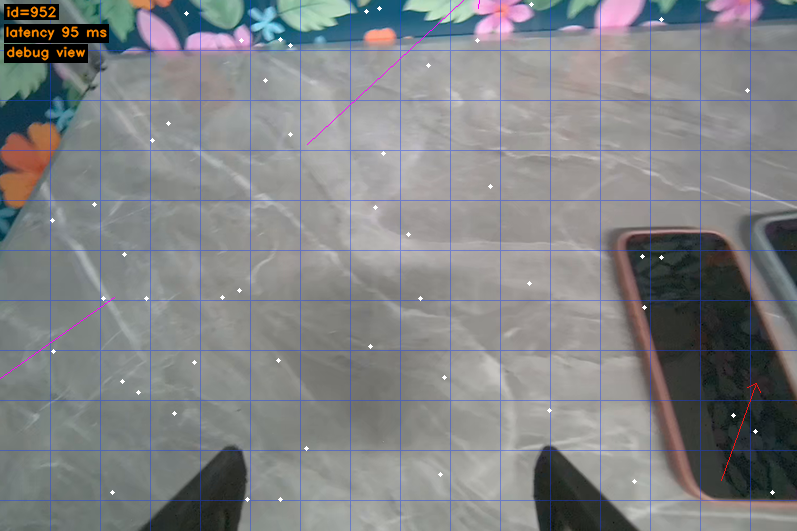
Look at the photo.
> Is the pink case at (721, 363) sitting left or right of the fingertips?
right
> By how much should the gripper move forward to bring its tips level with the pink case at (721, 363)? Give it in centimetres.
10.1
